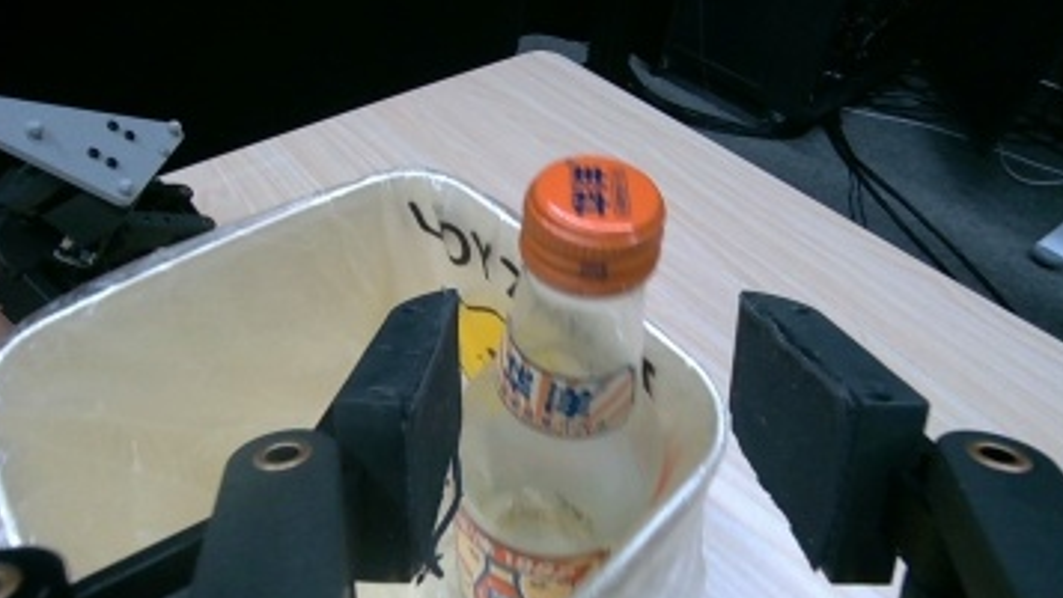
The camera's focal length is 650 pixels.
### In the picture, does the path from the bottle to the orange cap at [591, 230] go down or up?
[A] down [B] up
[B] up

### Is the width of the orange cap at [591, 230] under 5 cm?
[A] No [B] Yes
[B] Yes

